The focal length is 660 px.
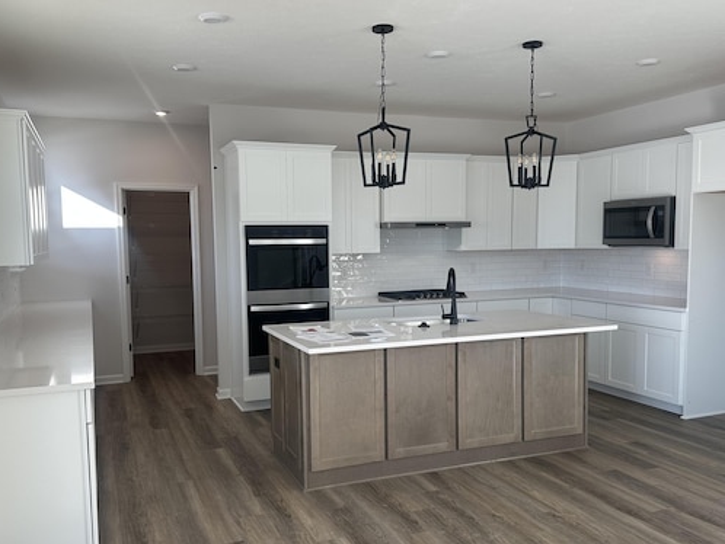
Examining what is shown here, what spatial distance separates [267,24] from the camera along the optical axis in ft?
12.6

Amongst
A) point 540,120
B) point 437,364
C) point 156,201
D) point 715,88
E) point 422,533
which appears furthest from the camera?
point 156,201

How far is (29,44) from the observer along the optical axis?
418cm

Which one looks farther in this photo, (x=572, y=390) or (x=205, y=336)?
(x=205, y=336)

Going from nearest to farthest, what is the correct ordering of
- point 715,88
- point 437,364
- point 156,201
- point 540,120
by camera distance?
point 437,364
point 715,88
point 540,120
point 156,201

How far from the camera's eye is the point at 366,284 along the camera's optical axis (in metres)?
6.77

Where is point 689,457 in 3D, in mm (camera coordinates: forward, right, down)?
(4500, 2224, 1265)

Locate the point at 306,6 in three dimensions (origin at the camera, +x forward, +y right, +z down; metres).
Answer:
(3.55, -0.30, -1.41)

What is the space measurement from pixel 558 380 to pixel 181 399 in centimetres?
358

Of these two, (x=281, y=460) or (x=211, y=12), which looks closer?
(x=211, y=12)

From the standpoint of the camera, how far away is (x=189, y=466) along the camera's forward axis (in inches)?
174

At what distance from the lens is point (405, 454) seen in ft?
13.7

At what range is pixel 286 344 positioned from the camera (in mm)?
4270

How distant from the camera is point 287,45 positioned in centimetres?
426

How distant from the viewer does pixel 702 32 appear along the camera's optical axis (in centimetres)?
415

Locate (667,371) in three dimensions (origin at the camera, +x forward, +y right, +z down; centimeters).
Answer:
(549, 253, 83)

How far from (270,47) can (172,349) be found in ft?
18.8

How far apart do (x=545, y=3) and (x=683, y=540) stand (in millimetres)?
2845

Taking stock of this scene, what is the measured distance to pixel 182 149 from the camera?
7305 millimetres

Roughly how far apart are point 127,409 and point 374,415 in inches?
115

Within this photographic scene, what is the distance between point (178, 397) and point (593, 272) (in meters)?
4.53

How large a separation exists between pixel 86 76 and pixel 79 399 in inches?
119

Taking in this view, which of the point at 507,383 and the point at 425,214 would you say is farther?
the point at 425,214
